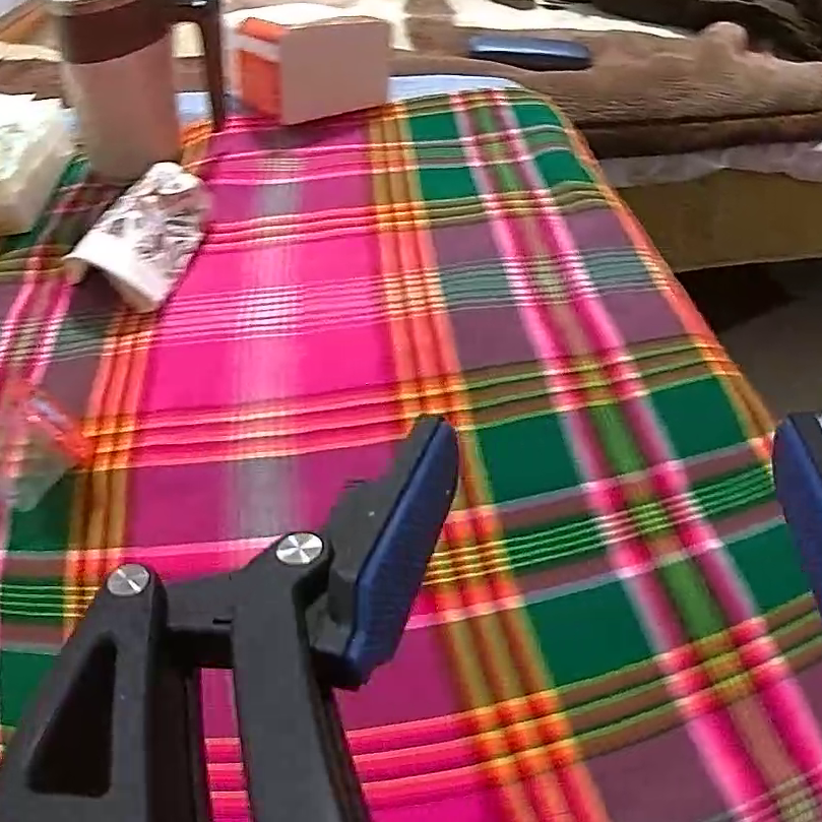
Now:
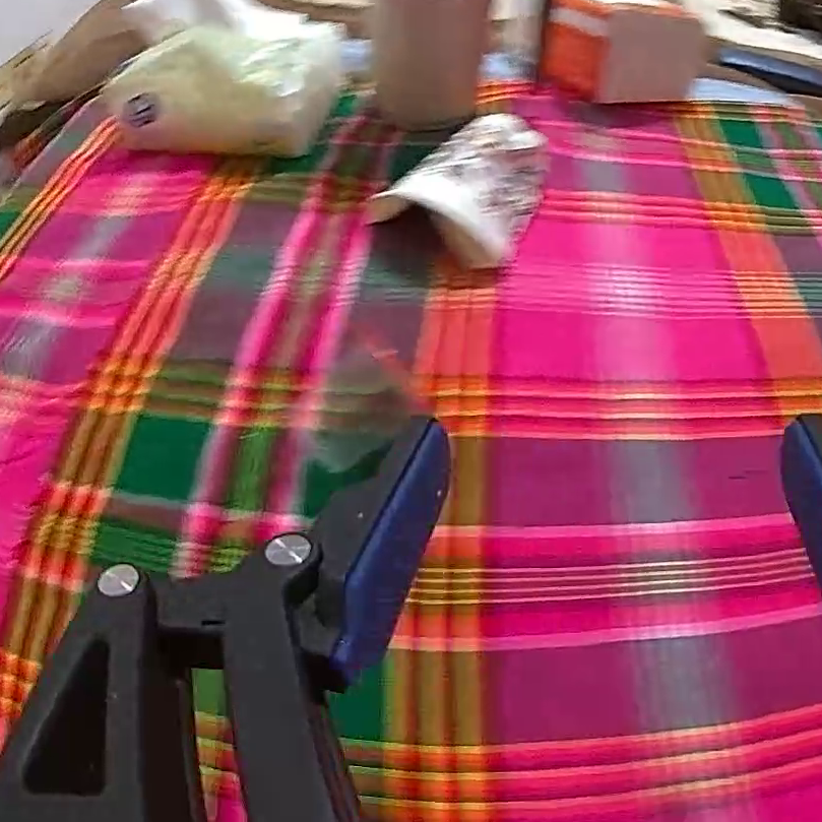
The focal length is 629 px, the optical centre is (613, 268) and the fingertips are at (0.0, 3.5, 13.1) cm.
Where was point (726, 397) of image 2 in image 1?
[350, 406]
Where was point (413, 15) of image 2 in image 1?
[93, 83]
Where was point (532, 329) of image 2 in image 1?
[179, 363]
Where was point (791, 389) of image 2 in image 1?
[418, 390]
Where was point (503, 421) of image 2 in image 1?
[144, 452]
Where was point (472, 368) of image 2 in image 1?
[127, 406]
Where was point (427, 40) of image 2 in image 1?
[110, 102]
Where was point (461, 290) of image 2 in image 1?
[130, 335]
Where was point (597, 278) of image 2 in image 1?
[245, 304]
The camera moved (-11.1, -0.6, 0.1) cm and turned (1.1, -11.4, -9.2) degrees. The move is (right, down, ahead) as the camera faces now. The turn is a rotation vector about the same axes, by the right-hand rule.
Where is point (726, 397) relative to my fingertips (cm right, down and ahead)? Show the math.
In image 1: (350, 406)
Lens distortion: too large to triangulate
Depth by eye ≈ 24.2 cm
Right of the camera ≈ 4.5 cm
Down from the camera ≈ 5.1 cm
Offset = (right, down, depth) - fingertips = (4.5, 5.1, 24.2) - (0.0, 3.5, 13.1) = (4.5, 1.6, 11.1) cm
Between the fingers? no
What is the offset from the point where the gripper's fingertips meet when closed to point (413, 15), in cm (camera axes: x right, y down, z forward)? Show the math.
In image 1: (93, 83)
Lens distortion: too large to triangulate
Depth by eye ≈ 30.7 cm
Right of the camera ≈ -10.8 cm
Down from the camera ≈ -13.6 cm
Offset = (right, down, depth) - fingertips = (-10.8, -13.6, 30.7) - (0.0, 3.5, 13.1) = (-10.8, -17.1, 17.6) cm
Between the fingers? no
